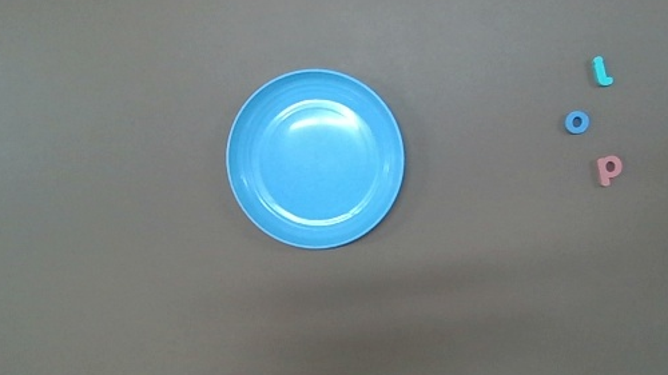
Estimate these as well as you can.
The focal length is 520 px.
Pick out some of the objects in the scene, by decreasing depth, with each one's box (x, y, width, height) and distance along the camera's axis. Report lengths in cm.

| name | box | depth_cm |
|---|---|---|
| blue plate | [227, 69, 178, 179] | 58.7 |
| pink letter p | [596, 155, 27, 32] | 57.1 |
| blue letter o | [565, 111, 26, 24] | 56.6 |

